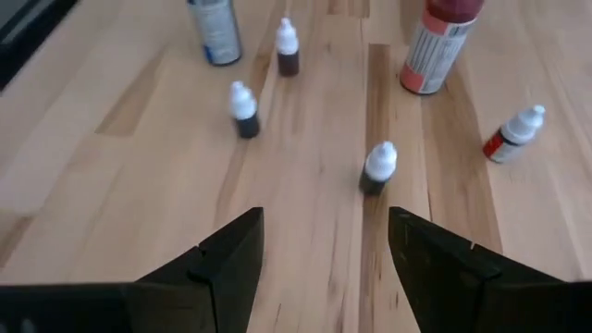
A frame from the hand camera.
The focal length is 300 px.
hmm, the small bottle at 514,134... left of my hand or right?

right

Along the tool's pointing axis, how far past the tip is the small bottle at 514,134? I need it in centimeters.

9.3 centimeters

